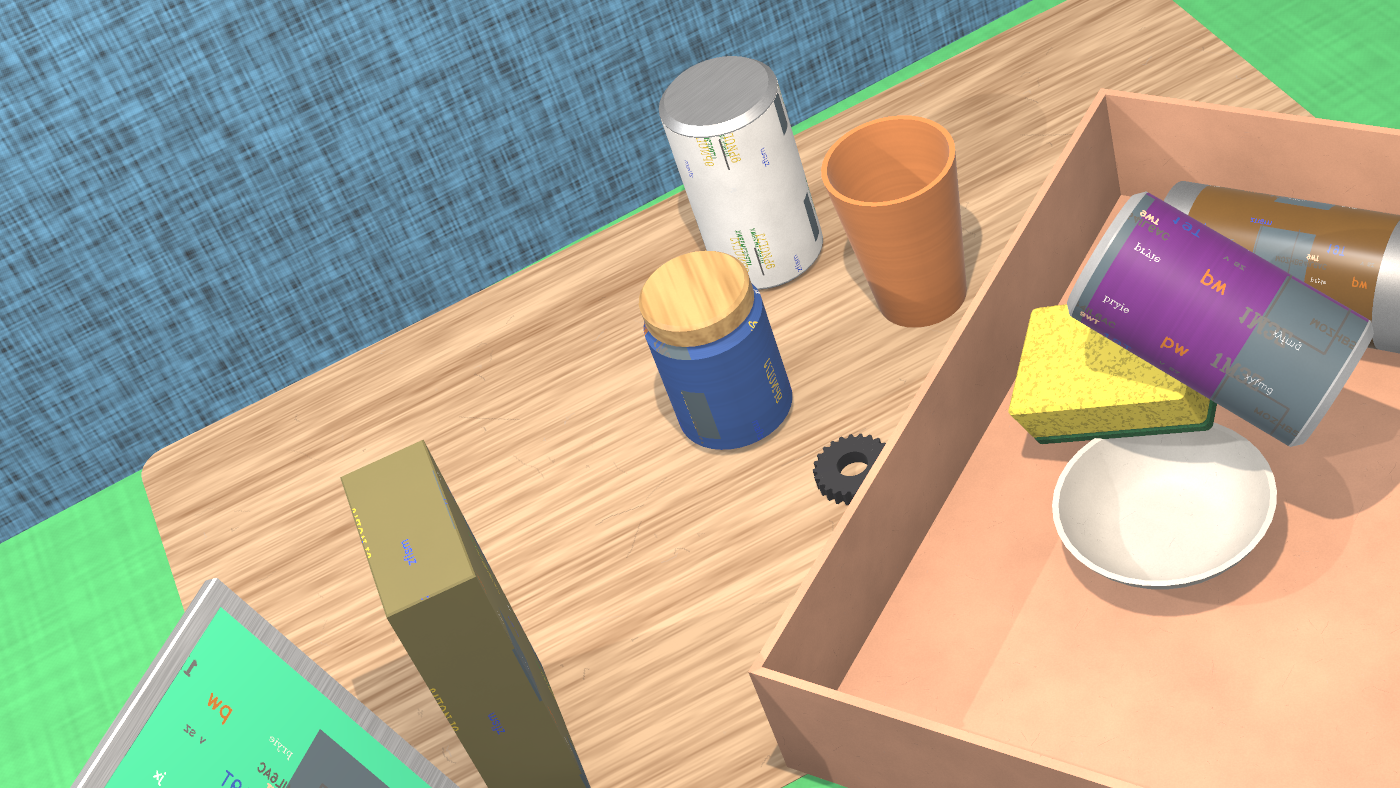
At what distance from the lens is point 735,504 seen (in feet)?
3.541

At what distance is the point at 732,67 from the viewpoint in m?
1.131

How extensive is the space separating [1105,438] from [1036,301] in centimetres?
10.9

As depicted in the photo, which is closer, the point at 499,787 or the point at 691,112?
the point at 499,787

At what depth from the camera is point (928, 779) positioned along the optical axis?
2.944 feet

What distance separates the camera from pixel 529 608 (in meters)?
1.067

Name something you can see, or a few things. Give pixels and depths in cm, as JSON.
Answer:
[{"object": "cup", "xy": [905, 230], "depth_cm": 107.2}, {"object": "can", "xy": [1219, 318], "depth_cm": 91.1}]

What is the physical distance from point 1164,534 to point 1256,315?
129 millimetres

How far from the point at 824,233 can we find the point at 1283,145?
266mm

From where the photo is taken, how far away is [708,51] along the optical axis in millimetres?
1505

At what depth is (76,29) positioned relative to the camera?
1.289 m

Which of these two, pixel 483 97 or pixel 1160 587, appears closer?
pixel 1160 587

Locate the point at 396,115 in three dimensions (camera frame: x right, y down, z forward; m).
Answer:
(-0.207, -0.190, 1.424)

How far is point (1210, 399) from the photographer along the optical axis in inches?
37.02

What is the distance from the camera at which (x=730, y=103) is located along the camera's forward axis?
1110 mm

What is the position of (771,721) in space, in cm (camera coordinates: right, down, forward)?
(3.2, 14.6, 93.3)

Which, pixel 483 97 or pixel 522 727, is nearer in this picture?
pixel 522 727

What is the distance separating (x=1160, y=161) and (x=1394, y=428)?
20.7cm
